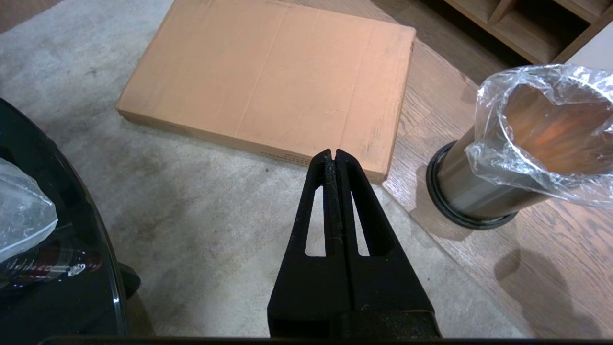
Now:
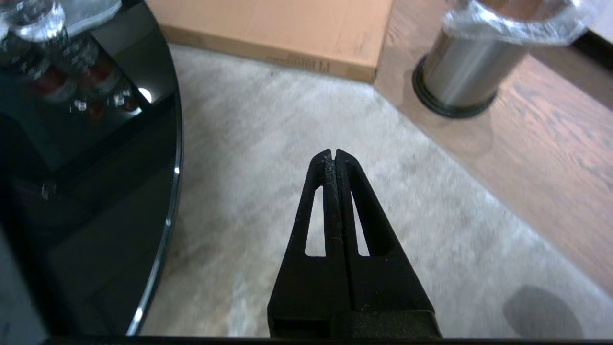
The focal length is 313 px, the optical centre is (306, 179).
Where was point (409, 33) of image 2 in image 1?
[423, 119]
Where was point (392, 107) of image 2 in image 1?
[404, 214]
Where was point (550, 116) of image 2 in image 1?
[585, 227]
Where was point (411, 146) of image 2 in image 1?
[426, 266]
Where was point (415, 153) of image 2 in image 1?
[430, 274]
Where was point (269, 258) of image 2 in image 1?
out of view
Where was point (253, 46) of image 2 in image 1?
[245, 143]
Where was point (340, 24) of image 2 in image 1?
[344, 116]
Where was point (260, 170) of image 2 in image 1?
[252, 295]
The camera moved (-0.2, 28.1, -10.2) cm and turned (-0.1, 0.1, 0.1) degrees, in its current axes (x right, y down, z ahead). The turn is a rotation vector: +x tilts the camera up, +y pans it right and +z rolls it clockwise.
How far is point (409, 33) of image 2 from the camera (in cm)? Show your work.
Same point in image 1: (423, 119)
Lens distortion: small
Corrected for the turn = (423, 119) rotated by (0.1, -0.1, -0.1) degrees = (422, 118)
Disparity in y = 118 - 33 = 85 px
Pixels from centre = 118 - 179 = -61 px
Depth = (focal length * move down - pixels from centre * move ahead) / disparity = (313 * 28.1 - (-61) * (-10.2)) / 85 = (8795.3 - 622.2) / 85 = 8173.1 / 85 = 96.2 cm
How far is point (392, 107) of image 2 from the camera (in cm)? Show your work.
Same point in image 1: (404, 214)
Lens distortion: small
Corrected for the turn = (404, 214) rotated by (0.1, -0.1, -0.1) degrees = (403, 213)
Disparity in y = 213 - 107 = 106 px
Pixels from centre = 213 - 179 = 34 px
Depth = (focal length * move down - pixels from centre * move ahead) / disparity = (313 * 28.1 - 34 * (-10.2)) / 106 = (8795.3 - (-346.8)) / 106 = 9142.1 / 106 = 86.2 cm
